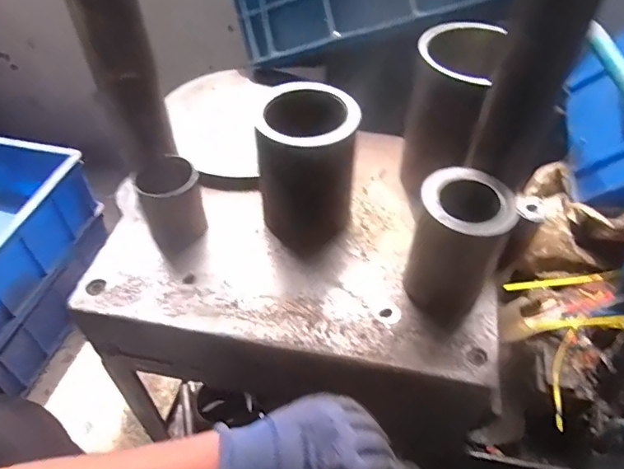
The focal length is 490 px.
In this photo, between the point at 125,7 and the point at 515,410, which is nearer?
the point at 125,7

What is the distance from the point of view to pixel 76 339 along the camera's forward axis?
0.999 m

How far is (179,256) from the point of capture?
23.38 inches

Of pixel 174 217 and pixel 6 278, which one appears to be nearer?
pixel 174 217

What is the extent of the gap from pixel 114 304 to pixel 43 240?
454mm

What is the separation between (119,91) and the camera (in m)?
0.497

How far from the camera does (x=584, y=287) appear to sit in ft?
2.159

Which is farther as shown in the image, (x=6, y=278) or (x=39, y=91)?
(x=39, y=91)

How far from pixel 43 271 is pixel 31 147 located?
25.4cm

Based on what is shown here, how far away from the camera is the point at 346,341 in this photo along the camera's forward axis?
19.90 inches

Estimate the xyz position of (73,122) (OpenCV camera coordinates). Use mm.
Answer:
(-747, -351, 1580)

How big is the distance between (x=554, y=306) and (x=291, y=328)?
1.104 ft

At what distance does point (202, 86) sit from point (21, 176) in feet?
1.584

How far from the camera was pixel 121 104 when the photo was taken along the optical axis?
50.7 cm

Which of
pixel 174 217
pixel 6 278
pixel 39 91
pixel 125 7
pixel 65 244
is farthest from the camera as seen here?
pixel 39 91

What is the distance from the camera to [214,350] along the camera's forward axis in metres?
0.736

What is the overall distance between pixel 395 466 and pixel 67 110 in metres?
1.502

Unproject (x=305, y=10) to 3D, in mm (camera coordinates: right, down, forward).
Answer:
(-8, -338, 748)

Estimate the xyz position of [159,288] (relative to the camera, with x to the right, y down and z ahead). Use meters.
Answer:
(-0.169, 0.061, 0.552)

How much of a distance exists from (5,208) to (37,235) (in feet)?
0.737

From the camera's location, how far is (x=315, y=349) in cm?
50.3

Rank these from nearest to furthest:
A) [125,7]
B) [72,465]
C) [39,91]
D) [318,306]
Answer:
[72,465], [125,7], [318,306], [39,91]

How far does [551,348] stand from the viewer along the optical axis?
0.587m
